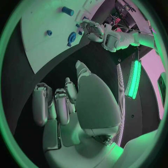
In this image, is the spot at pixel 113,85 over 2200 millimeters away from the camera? no
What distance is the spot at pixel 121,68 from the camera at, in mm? 1855 millimeters from the camera.
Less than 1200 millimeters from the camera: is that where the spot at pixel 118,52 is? no
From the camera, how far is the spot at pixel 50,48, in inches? Estimated at 6.1 inches.
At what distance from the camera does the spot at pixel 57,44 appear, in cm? The depth is 17.7 centimeters.
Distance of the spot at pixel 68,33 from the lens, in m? Approximately 0.179 meters.
